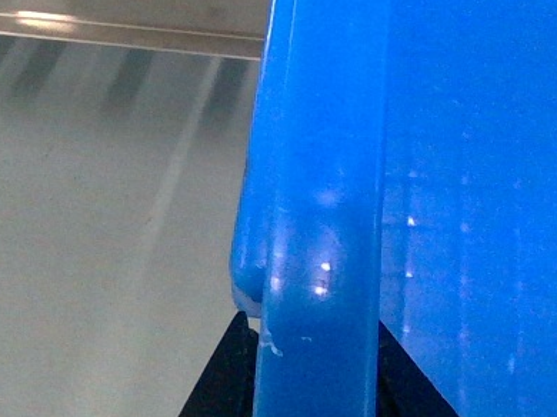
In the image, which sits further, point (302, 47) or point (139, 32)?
point (139, 32)

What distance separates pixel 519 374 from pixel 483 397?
1.6 centimetres

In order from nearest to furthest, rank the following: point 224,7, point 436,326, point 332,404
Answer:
point 332,404 → point 436,326 → point 224,7

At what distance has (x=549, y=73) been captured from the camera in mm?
260

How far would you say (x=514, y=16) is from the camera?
26.7 cm

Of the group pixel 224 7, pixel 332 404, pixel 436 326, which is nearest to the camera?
pixel 332 404

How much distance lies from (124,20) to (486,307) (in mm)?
514

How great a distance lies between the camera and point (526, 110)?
0.26 metres

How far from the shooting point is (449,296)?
0.23 meters

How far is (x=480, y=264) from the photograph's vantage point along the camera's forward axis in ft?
0.78

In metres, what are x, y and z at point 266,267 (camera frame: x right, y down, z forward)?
(-0.002, 0.008, 0.074)

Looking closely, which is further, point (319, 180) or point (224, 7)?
point (224, 7)

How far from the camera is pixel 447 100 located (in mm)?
255

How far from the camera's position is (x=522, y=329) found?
0.23 m

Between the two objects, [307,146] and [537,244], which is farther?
[537,244]

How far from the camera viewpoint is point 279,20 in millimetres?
83

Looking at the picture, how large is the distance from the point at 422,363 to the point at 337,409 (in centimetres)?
19.6

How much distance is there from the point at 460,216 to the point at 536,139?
0.05 metres

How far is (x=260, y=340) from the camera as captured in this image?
0.07 m

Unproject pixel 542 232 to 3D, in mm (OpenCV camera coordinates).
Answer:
(108, 10, 242)

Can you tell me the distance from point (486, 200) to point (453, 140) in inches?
1.14

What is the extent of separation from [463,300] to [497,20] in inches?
5.10

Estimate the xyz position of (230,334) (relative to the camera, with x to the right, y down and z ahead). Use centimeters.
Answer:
(-0.7, 1.9, 8.9)
